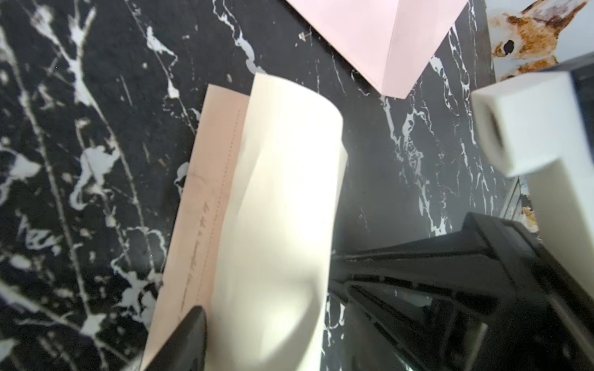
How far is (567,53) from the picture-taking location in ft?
1.162

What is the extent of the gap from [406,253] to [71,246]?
0.140 metres

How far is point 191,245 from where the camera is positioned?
4.24 inches

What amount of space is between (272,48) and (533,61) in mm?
425

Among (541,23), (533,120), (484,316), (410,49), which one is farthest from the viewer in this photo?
(541,23)

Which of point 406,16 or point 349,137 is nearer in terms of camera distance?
point 349,137

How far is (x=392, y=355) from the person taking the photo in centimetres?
7.4

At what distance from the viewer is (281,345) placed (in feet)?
0.297

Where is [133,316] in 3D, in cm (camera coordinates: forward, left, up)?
(9.5, 5.9, -4.4)

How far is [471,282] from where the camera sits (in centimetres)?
11.8

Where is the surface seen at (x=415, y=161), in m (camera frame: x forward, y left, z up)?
(0.235, -0.100, 0.020)

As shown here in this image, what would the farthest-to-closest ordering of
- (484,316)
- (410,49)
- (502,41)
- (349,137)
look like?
1. (502,41)
2. (410,49)
3. (349,137)
4. (484,316)

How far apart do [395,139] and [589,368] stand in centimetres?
14.7

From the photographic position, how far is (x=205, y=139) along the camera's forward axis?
109 millimetres

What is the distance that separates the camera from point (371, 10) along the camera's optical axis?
7.12 inches

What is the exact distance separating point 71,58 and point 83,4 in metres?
0.017

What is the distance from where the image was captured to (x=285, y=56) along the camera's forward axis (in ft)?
0.444

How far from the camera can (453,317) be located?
0.124 m

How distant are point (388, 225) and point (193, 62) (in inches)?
6.70

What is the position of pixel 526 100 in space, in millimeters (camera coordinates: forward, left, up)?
(92, -75, 26)

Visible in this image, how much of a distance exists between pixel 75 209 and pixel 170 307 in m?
0.048

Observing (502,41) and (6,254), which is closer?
(6,254)

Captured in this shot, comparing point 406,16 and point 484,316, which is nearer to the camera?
point 484,316
